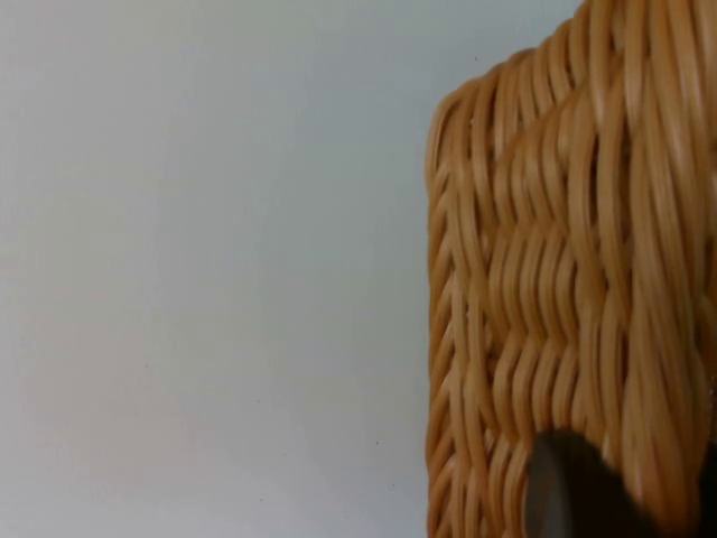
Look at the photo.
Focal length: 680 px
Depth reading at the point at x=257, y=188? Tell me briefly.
Depth: 26.3 cm.
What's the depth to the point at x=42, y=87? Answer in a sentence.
I'd say 22.5 cm.
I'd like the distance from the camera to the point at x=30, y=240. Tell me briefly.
Estimated at 22.0 cm.
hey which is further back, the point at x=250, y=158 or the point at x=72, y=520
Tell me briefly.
the point at x=250, y=158
